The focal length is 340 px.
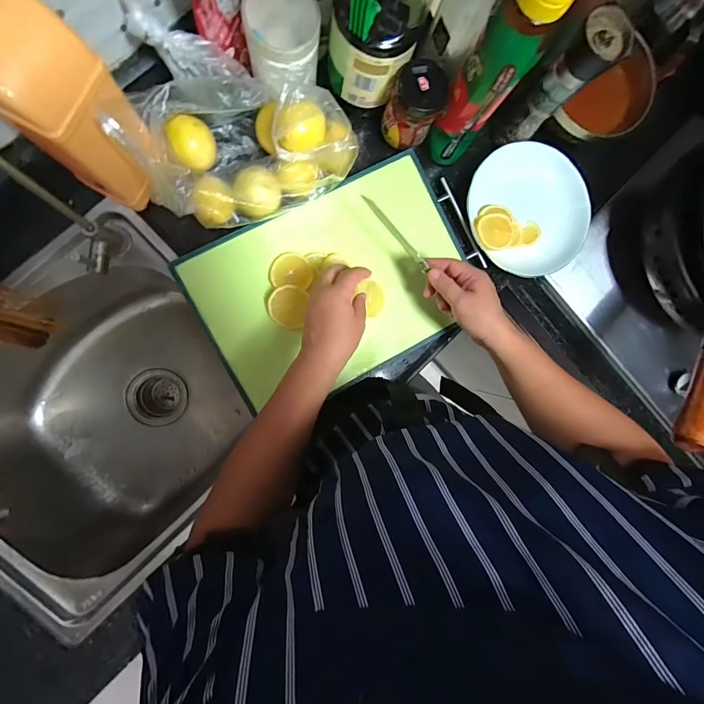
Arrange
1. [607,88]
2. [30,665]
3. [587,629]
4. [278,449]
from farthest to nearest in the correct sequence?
1. [607,88]
2. [30,665]
3. [278,449]
4. [587,629]

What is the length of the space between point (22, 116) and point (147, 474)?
564mm

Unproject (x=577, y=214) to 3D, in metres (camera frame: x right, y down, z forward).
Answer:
(0.353, -0.215, 0.537)

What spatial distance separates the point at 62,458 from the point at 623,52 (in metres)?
1.00

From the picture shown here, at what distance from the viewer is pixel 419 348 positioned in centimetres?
51.8

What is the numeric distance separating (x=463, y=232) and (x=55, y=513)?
2.575ft

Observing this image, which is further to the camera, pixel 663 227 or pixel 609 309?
pixel 609 309

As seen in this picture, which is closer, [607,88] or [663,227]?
[663,227]

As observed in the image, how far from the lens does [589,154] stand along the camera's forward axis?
602 millimetres

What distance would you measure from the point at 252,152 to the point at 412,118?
0.23 metres

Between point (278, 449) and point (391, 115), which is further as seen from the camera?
point (391, 115)

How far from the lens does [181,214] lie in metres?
0.41

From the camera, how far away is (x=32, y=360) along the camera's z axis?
0.68 metres

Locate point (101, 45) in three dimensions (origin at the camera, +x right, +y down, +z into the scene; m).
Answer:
(-0.284, -0.347, 0.389)

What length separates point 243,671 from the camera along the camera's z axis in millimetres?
186

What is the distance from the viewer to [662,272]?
48.6cm

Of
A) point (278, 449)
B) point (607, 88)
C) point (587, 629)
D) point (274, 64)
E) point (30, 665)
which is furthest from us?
point (607, 88)

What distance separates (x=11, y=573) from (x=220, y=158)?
2.032ft

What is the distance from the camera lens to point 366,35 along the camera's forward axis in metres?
0.39

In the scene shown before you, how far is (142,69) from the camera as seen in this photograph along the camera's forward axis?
1.418 ft

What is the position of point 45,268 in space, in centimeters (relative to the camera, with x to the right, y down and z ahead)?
(-40.1, -10.9, 44.9)

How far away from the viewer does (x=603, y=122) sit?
555mm

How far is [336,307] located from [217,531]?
24.1 cm
